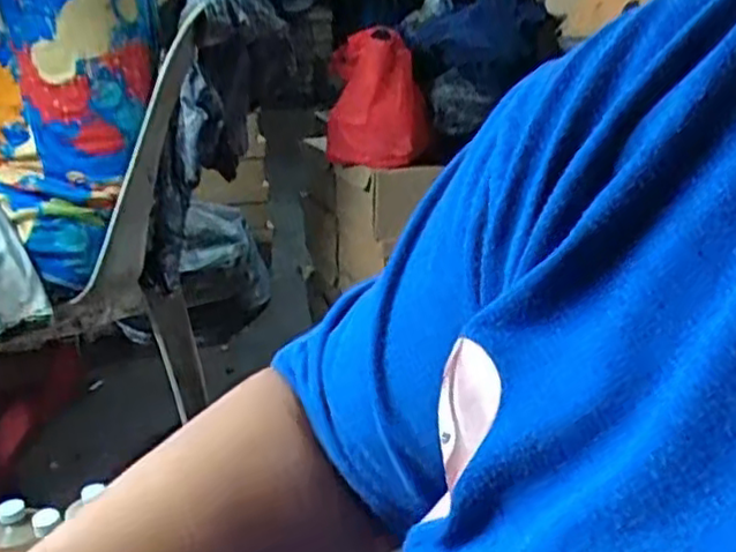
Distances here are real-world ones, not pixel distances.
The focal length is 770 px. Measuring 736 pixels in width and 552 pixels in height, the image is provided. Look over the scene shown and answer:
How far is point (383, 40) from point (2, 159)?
53.2cm

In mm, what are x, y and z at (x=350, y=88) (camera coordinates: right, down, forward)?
(-25, -267, 1092)

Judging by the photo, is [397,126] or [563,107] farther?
[397,126]

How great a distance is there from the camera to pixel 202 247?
169.8 centimetres

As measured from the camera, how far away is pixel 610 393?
184mm

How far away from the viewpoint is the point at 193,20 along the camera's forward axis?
0.921 meters

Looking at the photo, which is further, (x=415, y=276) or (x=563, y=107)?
(x=415, y=276)

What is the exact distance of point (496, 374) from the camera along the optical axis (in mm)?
205

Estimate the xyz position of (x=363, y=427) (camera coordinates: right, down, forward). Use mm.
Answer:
(-2, 58, 291)

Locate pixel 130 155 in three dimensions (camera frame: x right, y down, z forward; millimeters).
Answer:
(-285, -145, 921)

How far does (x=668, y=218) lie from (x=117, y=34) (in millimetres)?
791

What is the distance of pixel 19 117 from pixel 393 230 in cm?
51.9

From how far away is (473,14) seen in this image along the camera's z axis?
119.6 centimetres

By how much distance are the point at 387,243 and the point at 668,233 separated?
94.1cm

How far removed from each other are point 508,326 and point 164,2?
3.191 ft

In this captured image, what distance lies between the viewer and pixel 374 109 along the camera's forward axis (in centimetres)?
108.5

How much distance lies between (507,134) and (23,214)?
75.4 centimetres

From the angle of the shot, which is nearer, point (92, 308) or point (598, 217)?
point (598, 217)

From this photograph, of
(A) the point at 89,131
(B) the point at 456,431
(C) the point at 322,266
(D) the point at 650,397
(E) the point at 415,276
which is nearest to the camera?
(D) the point at 650,397

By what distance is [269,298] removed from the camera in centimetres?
180.8

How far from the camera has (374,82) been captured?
108.5cm

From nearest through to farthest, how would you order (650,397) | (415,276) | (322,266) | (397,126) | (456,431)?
(650,397)
(456,431)
(415,276)
(397,126)
(322,266)

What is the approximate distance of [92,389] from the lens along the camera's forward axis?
1.439 meters
